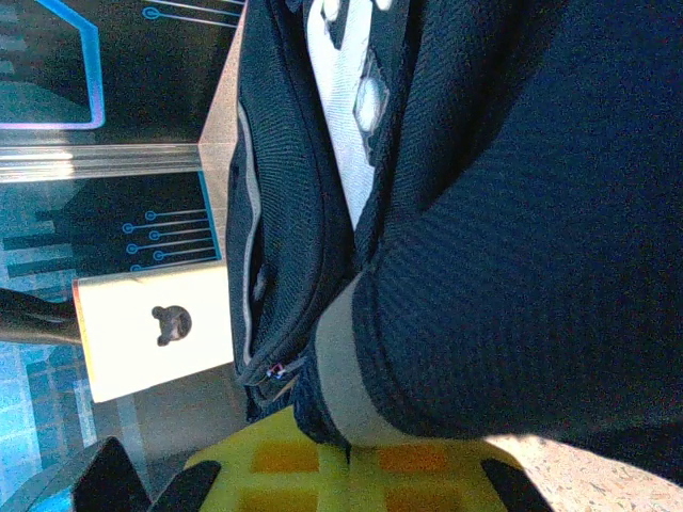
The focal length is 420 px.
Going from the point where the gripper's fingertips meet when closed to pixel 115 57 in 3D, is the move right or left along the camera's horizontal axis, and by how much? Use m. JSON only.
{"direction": "left", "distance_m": 0.279}

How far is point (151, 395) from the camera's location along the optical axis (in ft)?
2.155

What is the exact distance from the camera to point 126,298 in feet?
1.408

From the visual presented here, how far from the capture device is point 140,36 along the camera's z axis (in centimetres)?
48.5

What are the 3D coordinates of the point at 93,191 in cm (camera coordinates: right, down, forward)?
(-41.5, -11.4, 68.8)

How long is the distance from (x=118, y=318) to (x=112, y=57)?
12.64 inches

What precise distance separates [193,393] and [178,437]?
71 mm

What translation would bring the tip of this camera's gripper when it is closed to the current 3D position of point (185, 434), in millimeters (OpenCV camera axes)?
(-255, 246, 573)

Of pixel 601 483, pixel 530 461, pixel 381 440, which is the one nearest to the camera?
pixel 381 440

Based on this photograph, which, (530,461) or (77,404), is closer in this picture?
(530,461)

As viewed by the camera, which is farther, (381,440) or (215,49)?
(215,49)

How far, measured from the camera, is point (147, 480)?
0.630m

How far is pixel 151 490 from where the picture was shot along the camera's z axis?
0.630m

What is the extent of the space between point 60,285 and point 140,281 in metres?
0.301

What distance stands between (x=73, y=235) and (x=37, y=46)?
297 millimetres

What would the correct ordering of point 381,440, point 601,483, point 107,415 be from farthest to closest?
point 107,415, point 601,483, point 381,440

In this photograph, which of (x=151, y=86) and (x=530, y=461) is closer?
(x=530, y=461)

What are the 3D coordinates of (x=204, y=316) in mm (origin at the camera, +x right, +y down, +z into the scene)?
(-156, 63, 469)

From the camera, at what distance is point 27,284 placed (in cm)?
62.2

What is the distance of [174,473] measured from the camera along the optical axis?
649mm

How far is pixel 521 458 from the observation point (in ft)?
0.703

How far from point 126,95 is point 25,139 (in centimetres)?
17.8

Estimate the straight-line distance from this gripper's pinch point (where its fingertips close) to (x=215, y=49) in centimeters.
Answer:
56.6

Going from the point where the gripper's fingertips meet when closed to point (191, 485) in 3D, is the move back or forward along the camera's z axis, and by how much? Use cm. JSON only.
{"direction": "back", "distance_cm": 3.6}

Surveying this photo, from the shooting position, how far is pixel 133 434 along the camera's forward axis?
0.635 metres

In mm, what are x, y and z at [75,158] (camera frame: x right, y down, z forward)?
(-433, -165, 669)

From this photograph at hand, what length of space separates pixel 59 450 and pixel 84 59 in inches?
20.92
